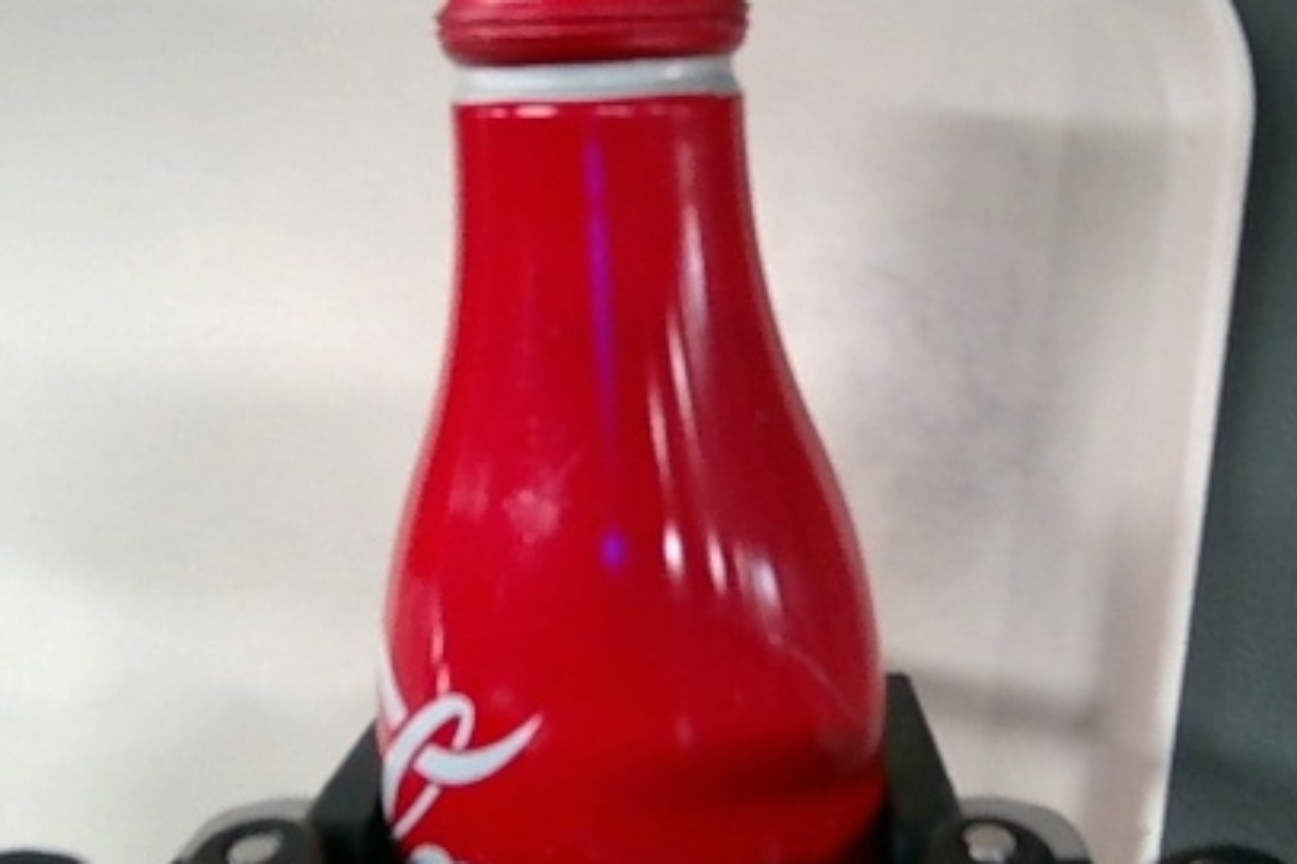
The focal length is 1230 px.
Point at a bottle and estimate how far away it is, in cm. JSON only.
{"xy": [629, 690], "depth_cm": 11.3}
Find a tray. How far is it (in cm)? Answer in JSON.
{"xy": [71, 132], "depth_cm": 22.8}
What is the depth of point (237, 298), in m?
0.220
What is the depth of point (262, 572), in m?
0.218
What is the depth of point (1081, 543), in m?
0.189
